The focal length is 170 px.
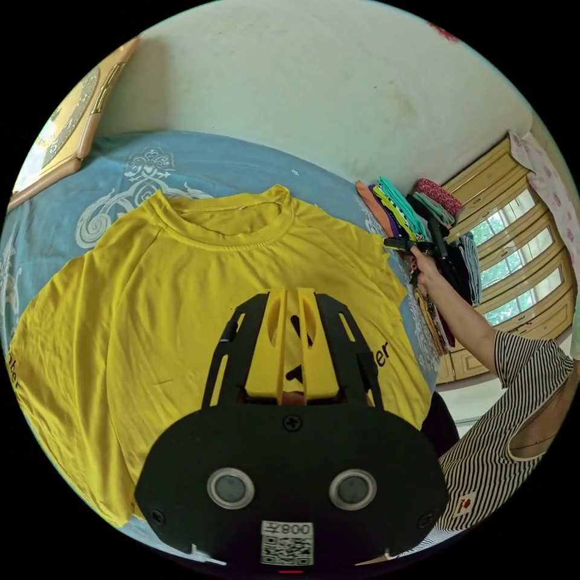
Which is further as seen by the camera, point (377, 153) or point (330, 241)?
point (377, 153)

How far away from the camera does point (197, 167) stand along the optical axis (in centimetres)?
29.7

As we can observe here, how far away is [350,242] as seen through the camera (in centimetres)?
48.6

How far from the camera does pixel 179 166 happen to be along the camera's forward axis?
0.889 ft

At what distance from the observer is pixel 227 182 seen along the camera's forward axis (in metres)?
0.33

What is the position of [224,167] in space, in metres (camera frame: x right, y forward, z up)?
(-0.176, 0.343, 0.328)

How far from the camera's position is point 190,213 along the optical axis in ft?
0.82

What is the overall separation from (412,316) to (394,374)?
1.122ft

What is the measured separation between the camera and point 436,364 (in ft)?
1.99

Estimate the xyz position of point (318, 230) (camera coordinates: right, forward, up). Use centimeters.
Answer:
(6.6, 42.0, 16.6)

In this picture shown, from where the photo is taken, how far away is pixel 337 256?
1.386ft

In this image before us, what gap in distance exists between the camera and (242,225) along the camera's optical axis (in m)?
0.30

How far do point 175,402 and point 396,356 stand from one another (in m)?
0.52

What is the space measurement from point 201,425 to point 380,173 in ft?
4.46

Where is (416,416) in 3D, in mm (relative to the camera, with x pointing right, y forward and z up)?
(405, 381, -398)

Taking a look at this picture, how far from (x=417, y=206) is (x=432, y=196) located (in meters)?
0.18

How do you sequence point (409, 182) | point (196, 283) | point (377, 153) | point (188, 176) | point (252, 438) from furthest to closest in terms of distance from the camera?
point (409, 182) > point (377, 153) > point (188, 176) > point (196, 283) > point (252, 438)

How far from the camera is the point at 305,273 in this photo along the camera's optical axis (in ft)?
1.11

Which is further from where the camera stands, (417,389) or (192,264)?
(417,389)

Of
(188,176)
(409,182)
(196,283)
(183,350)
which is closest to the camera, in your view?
(183,350)

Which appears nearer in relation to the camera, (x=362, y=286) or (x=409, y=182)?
(x=362, y=286)

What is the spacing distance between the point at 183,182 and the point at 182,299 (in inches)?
10.37

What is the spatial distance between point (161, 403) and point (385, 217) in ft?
3.55
